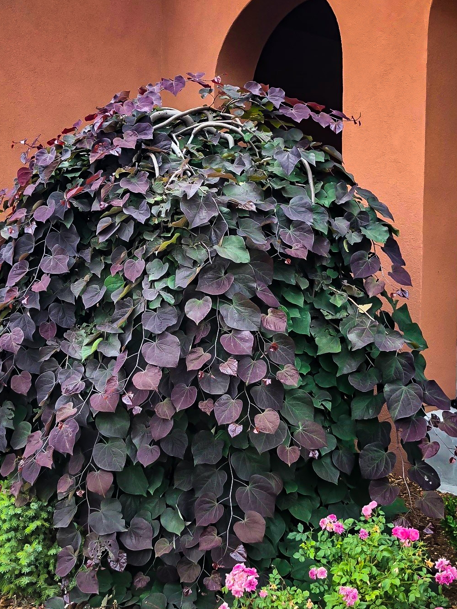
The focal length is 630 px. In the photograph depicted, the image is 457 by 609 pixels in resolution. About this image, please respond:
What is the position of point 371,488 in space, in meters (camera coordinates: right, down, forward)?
(0.44, 0.56, 1.90)

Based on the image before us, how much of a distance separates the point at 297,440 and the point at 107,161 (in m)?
1.13

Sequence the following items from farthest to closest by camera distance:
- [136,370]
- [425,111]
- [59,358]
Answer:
[425,111], [59,358], [136,370]

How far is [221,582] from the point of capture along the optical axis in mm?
1782

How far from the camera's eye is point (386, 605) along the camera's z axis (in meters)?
1.59

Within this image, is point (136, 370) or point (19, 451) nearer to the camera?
point (136, 370)

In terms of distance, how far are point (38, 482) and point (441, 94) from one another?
94.1 inches

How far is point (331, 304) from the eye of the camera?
6.53ft

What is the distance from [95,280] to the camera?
2043 millimetres

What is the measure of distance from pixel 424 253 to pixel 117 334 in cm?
164

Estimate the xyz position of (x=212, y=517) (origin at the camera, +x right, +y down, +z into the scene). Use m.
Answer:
(-0.05, 0.59, 1.71)

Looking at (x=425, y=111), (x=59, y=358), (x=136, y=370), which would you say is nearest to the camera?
(x=136, y=370)

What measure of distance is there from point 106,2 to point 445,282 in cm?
285

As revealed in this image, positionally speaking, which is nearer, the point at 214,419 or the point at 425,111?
the point at 214,419

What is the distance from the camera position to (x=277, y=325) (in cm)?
173

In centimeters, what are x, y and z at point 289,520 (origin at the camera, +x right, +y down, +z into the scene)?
(19, 68, 194)

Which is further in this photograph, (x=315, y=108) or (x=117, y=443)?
(x=315, y=108)

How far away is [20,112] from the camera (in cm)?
393

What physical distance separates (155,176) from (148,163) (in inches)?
3.3

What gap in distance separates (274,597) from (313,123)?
20.4ft

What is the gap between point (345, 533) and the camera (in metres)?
1.91

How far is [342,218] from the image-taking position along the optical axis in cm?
207

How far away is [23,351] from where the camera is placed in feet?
6.93
